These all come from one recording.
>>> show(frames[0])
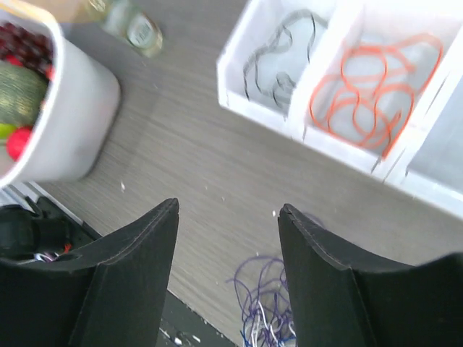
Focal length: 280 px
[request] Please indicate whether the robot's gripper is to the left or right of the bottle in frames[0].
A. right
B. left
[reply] A
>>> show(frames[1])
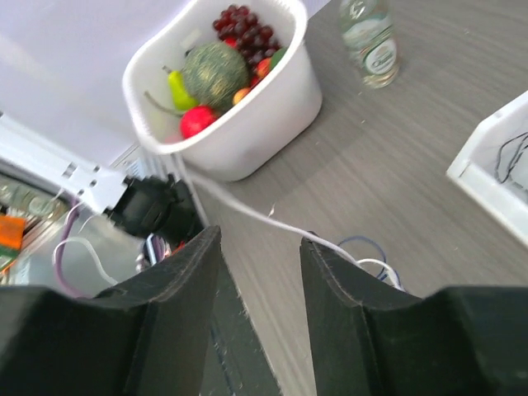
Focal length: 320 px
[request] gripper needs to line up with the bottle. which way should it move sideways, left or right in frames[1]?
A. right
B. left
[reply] A
